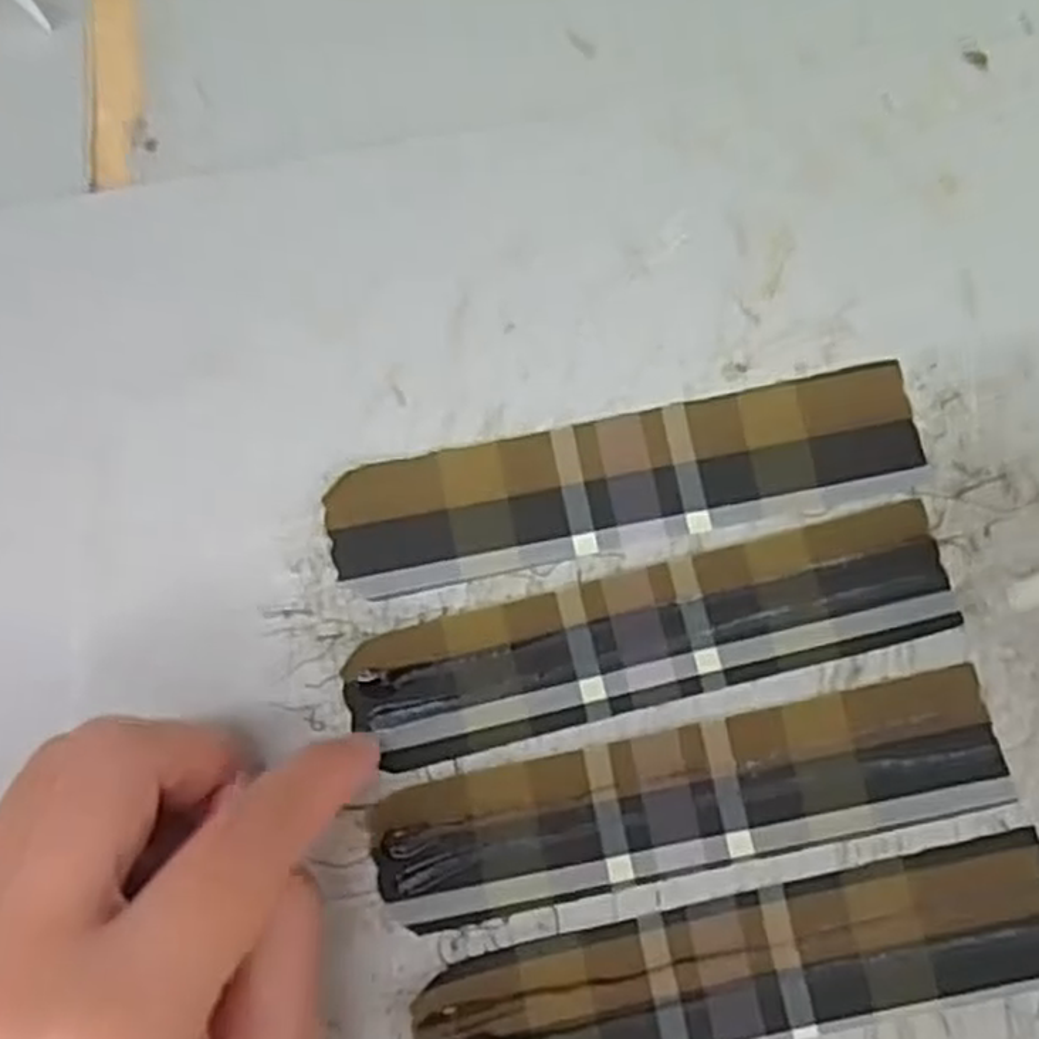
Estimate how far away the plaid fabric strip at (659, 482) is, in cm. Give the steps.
Endpoints: (328, 540), (913, 423)
True size ≈ 14.2 cm
Size in the image = sqrt((913 - 328)^2 + (540 - 423)^2) = 597 px
Focal length ≈ 1030 px
Distance = focal length * true size / size in the image = 1030 * 14.2 / 597 = 24.5 cm
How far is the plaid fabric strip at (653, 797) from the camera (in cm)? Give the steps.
Endpoints: (374, 866), (993, 735)
True size ≈ 14.3 cm
Size in the image = sqrt((993 - 374)^2 + (866 - 735)^2) = 633 px
Distance = focal length * true size / size in the image = 1030 * 14.3 / 633 = 23.3 cm
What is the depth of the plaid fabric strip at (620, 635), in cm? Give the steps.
Endpoints: (350, 714), (942, 561)
True size ≈ 14.3 cm
Size in the image = sqrt((942 - 350)^2 + (714 - 561)^2) = 611 px
Distance = focal length * true size / size in the image = 1030 * 14.3 / 611 = 24.1 cm
